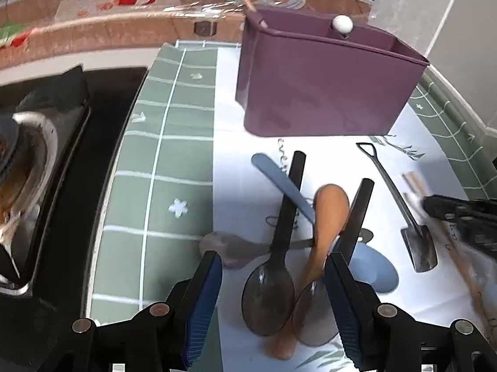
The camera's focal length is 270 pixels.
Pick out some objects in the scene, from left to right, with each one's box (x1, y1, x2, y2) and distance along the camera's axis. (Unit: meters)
- gray spoon: [199, 228, 373, 270]; 0.181 m
- purple plastic bin: [235, 8, 429, 137]; 0.211 m
- gray spoon: [241, 151, 306, 336]; 0.163 m
- blue spoon: [251, 153, 398, 293]; 0.192 m
- wooden spoon: [270, 184, 350, 361]; 0.212 m
- white ball: [332, 15, 353, 36]; 0.234 m
- small metal shovel: [356, 143, 437, 273]; 0.218 m

